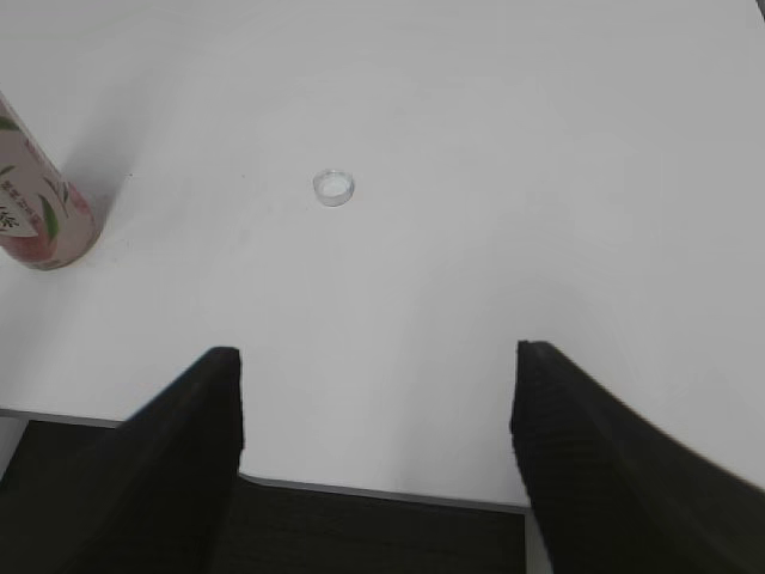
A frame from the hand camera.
- Check whether the bottle at pixel (46, 218) sits less than 0.1 m away from the jaw tips. Reply YES or NO.
- NO
